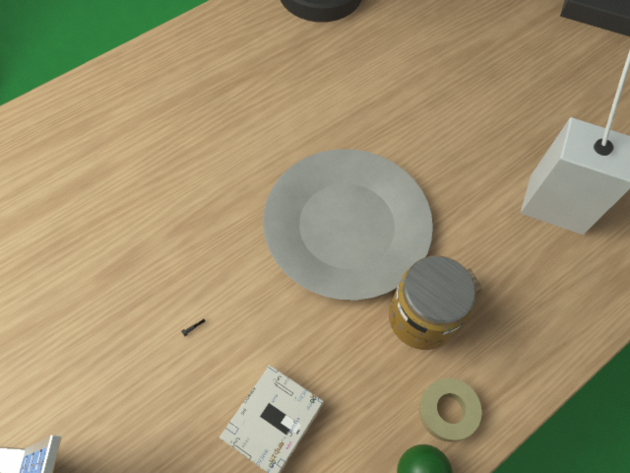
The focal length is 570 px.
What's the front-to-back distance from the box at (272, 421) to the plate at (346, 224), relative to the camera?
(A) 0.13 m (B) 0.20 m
(A)
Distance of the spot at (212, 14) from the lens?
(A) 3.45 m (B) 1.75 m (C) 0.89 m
(C)
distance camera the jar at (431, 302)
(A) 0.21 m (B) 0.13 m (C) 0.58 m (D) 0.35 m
(C)
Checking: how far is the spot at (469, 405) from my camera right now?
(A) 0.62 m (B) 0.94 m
(A)
